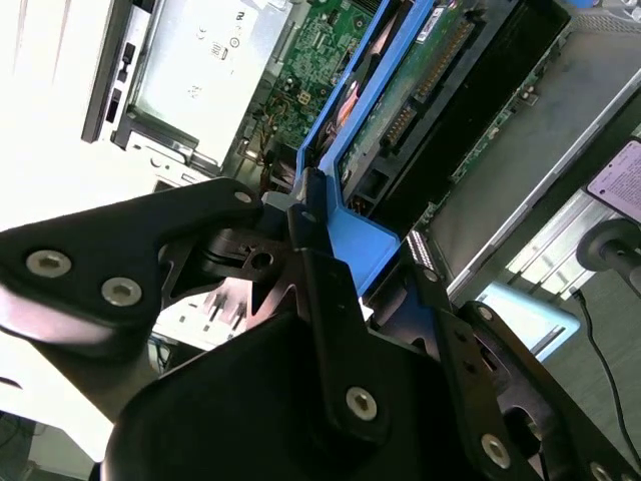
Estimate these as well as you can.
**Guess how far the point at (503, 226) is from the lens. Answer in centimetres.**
About 33.7 centimetres

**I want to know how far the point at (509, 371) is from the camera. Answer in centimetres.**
About 10.6 centimetres

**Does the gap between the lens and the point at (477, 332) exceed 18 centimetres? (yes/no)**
No

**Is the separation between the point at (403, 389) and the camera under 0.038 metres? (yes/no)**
No

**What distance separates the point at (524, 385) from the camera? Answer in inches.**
About 4.0 inches

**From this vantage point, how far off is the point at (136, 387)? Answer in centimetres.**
About 6.7 centimetres

